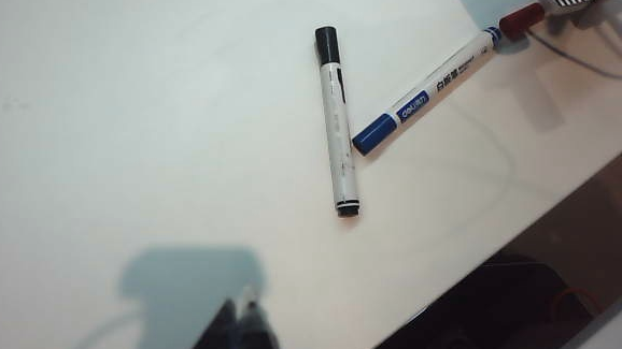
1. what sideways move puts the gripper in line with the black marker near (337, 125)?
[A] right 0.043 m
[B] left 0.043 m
A
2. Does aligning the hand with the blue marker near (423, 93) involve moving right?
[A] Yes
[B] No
A
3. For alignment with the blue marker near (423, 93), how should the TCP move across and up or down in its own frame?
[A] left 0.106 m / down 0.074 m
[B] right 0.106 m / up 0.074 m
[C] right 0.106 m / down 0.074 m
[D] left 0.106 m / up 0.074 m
C
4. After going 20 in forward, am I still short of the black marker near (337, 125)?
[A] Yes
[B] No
B
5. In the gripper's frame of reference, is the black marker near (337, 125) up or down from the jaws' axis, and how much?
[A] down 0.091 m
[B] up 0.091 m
A
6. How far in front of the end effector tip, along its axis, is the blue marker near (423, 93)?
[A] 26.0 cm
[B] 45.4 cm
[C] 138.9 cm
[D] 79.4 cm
A
